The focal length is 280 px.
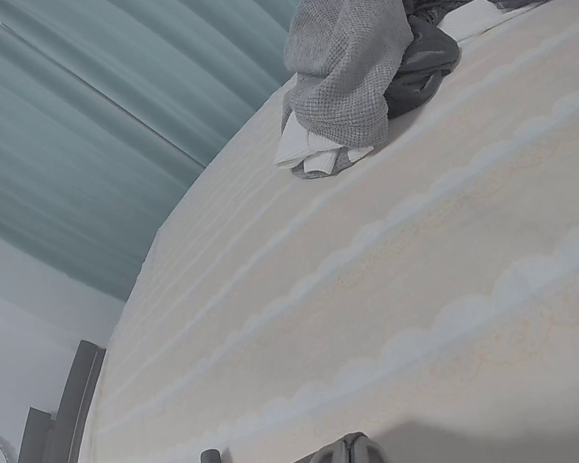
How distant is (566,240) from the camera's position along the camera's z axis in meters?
0.078

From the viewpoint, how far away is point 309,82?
0.263 m

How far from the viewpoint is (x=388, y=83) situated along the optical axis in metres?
0.194

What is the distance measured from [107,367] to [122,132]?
122.9cm

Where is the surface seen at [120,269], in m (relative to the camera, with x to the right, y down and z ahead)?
(-1.371, 0.247, 2.167)

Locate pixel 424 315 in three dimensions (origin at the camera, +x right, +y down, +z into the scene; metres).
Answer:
(0.058, 0.035, 0.109)

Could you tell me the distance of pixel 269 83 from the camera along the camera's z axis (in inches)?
52.26

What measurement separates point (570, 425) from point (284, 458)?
0.131 meters

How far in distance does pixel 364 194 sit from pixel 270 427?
0.165m

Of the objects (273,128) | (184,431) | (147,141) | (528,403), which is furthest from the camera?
(147,141)

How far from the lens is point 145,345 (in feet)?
1.564

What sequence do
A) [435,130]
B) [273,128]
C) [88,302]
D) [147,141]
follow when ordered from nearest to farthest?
[435,130]
[273,128]
[147,141]
[88,302]

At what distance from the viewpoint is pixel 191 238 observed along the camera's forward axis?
23.67 inches

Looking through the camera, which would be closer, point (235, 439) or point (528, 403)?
point (528, 403)

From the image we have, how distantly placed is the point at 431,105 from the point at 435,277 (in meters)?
0.162

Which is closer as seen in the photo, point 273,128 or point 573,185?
point 573,185

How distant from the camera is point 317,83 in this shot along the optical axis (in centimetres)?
24.6

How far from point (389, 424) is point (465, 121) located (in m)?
0.187

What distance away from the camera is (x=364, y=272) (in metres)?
0.153

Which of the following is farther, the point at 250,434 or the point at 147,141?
the point at 147,141

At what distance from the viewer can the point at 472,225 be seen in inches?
4.57

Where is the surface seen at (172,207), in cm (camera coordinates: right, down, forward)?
(-72.5, -16.7, 177.1)

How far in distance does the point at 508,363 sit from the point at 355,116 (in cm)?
18.4
